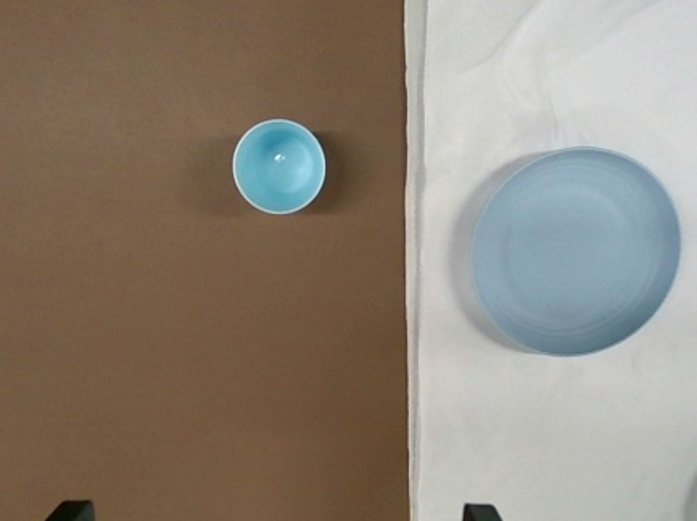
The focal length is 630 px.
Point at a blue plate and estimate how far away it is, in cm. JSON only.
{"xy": [578, 233], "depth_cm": 59.2}
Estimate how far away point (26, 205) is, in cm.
60.5
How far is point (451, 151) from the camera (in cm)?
58.3
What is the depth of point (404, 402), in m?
0.64
